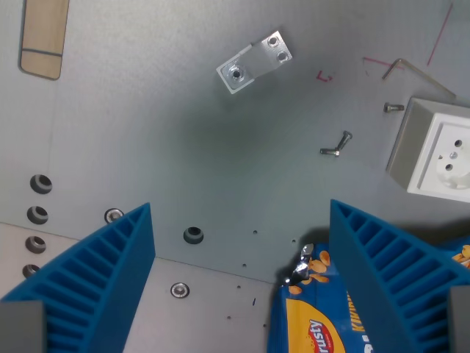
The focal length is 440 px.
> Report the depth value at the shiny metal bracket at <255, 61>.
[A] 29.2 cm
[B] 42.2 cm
A
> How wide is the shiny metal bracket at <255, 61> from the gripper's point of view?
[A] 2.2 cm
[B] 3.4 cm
A
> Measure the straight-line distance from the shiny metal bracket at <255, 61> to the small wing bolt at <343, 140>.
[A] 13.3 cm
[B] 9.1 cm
B
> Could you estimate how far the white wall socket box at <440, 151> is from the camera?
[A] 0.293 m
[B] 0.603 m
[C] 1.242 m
A
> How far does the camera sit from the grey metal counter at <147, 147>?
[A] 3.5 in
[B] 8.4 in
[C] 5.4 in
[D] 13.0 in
D
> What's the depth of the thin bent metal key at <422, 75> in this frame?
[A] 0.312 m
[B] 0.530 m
A
